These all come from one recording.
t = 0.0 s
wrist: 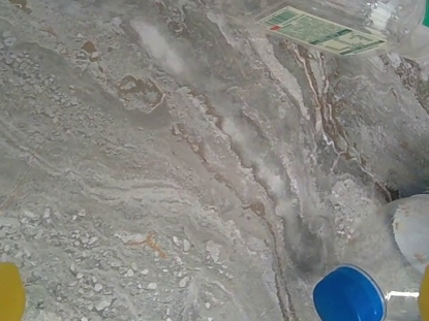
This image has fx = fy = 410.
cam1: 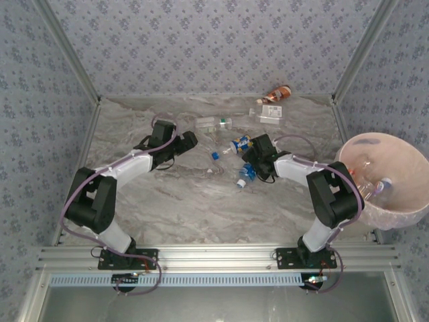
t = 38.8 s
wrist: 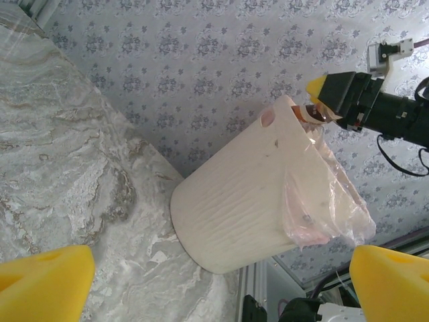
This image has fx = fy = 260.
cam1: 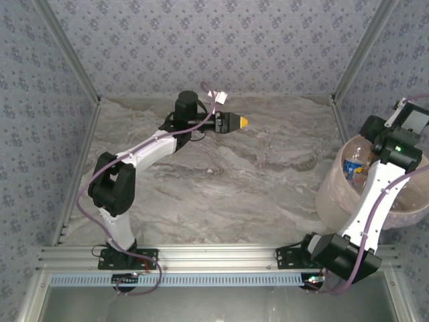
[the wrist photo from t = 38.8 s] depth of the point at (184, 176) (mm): 717
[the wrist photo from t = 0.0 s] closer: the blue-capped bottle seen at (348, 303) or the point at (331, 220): blue-capped bottle seen at (348, 303)
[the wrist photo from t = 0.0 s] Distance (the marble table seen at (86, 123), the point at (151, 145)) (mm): 31
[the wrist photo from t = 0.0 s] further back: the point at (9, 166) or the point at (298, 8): point at (298, 8)
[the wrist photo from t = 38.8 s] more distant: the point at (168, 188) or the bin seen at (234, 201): point at (168, 188)
